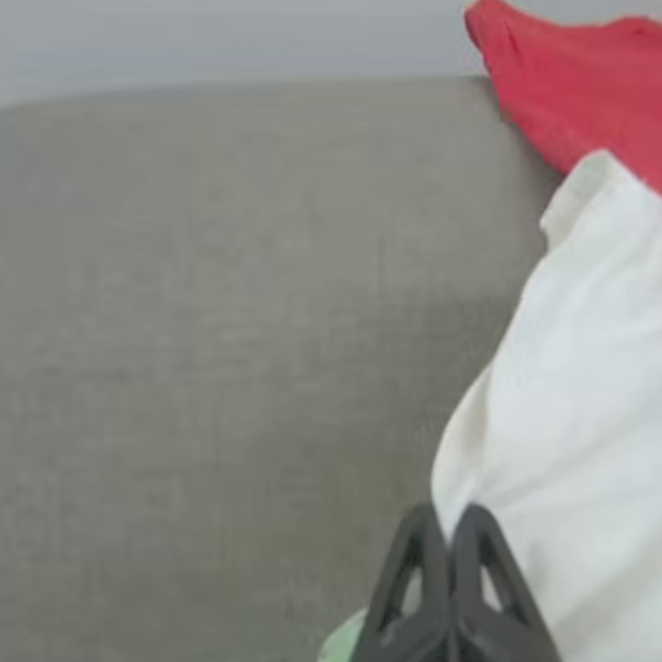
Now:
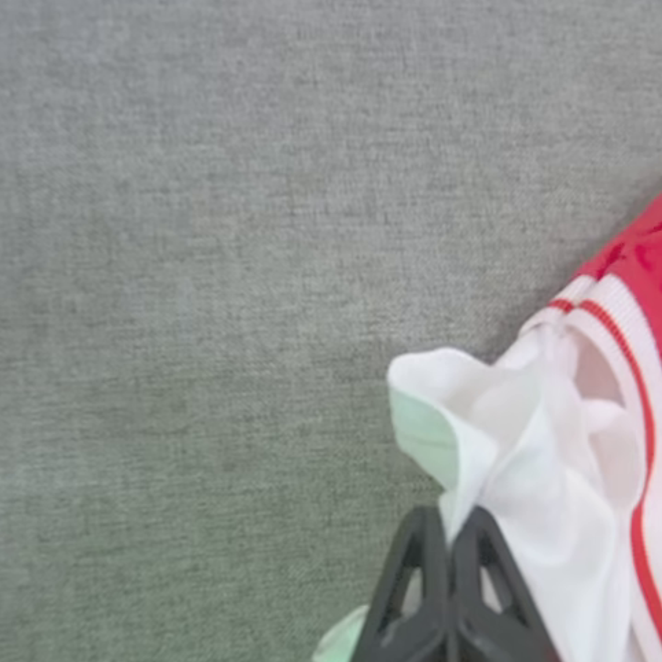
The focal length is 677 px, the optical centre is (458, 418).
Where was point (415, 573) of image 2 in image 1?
on the gripper
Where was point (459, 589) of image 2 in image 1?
on the gripper
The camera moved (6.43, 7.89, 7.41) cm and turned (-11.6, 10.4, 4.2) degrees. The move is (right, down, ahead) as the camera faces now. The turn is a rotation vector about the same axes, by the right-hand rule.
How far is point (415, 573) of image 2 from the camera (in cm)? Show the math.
Match in image 1: it moves with the camera, so can't triangulate
Depth by eye ≈ 9.0 cm
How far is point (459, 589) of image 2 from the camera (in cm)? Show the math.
Match in image 1: it moves with the camera, so can't triangulate
Depth by eye ≈ 8.3 cm
